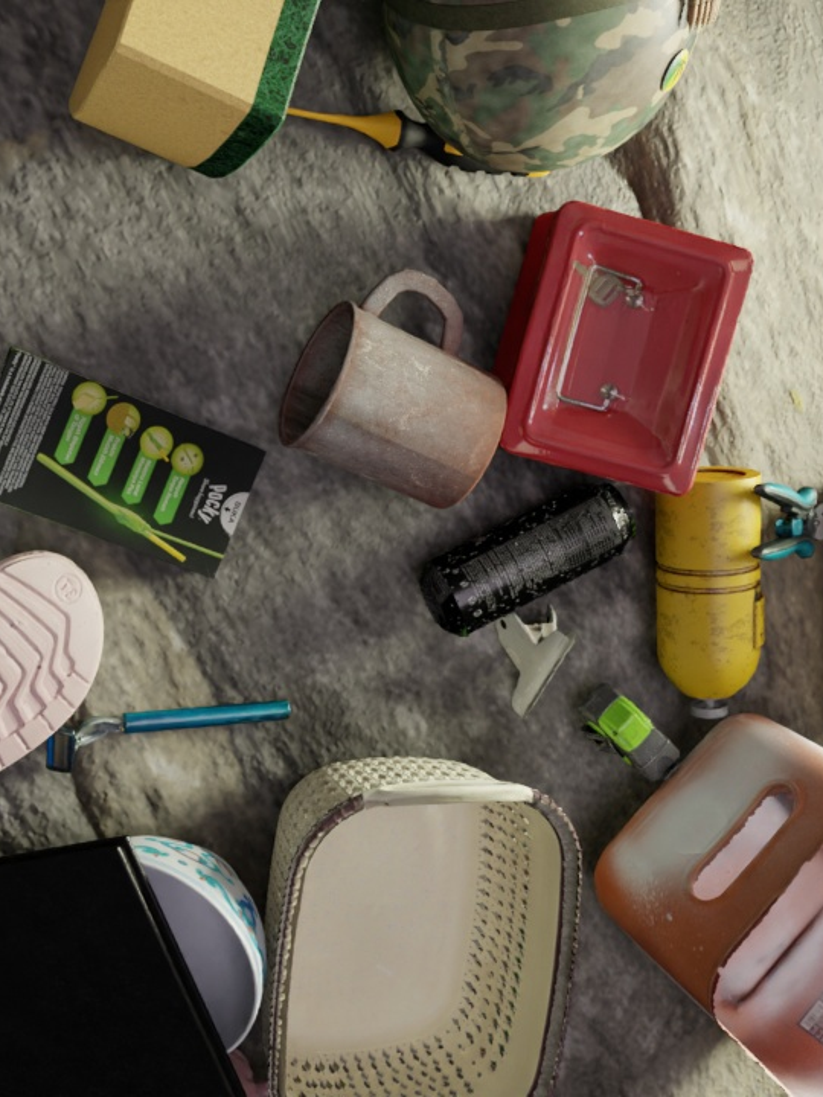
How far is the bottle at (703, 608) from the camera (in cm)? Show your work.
Opposite edges: (710, 467), (709, 718)
Real size ~ 16.7 cm
Size in pixels = sqrt((710 - 709)**2 + (718 - 467)**2) = 251 px
Focal length ~ 1400 px
Distance = focal length * real size / size in pixels = 1400 * 16.7 / 251 = 93.1 cm
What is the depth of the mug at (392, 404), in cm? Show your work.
Opposite edges: (304, 346), (502, 432)
Real size ~ 12.6 cm
Size in pixels = sqrt((502 - 304)**2 + (432 - 346)**2) = 216 px
Distance = focal length * real size / size in pixels = 1400 * 12.6 / 216 = 81.7 cm
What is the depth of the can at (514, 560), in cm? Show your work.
Opposite edges: (428, 607), (628, 504)
Real size ~ 14.2 cm
Size in pixels = sqrt((628 - 428)**2 + (607 - 504)**2) = 225 px
Distance = focal length * real size / size in pixels = 1400 * 14.2 / 225 = 88.4 cm
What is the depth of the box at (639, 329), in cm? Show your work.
Opposite edges: (650, 221), (579, 472)
Real size ~ 16.2 cm
Size in pixels = sqrt((650 - 579)**2 + (472 - 221)**2) = 261 px
Distance = focal length * real size / size in pixels = 1400 * 16.2 / 261 = 86.9 cm
